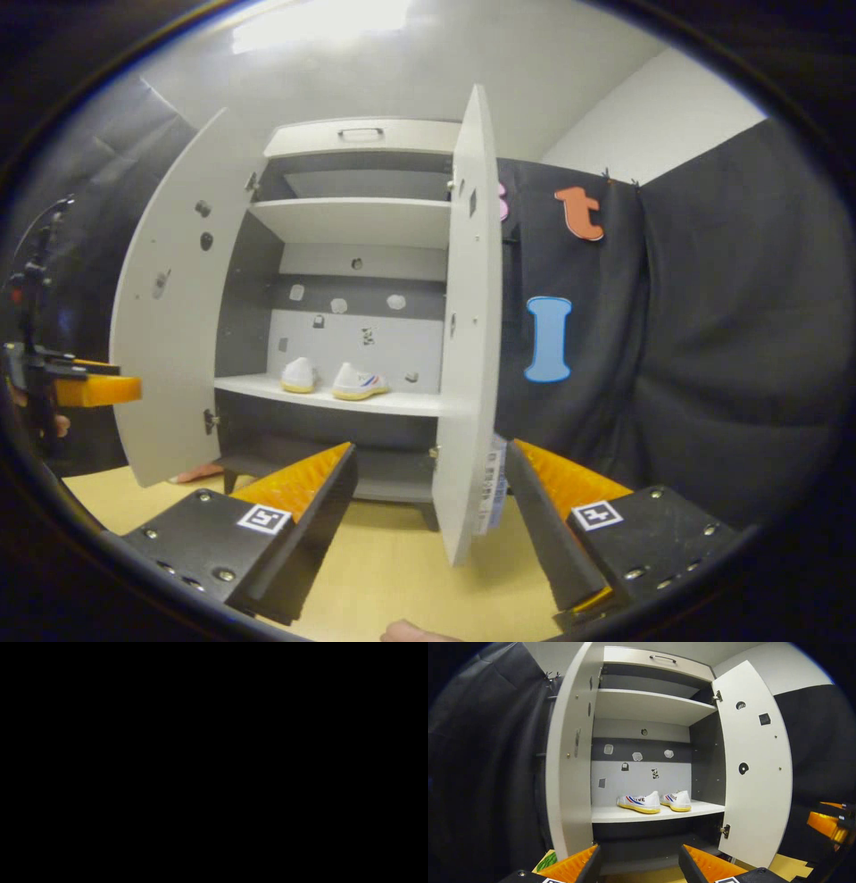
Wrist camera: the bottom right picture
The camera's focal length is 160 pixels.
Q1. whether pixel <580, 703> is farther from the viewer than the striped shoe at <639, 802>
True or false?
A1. false

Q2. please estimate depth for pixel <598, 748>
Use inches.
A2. Close to 25.8 in.

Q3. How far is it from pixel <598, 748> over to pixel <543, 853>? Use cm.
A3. I get 80.7 cm.

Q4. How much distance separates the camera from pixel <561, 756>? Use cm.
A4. Roughly 14.6 cm.

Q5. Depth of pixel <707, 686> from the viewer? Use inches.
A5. Depth: 23.1 in.

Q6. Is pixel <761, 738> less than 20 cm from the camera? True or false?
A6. false

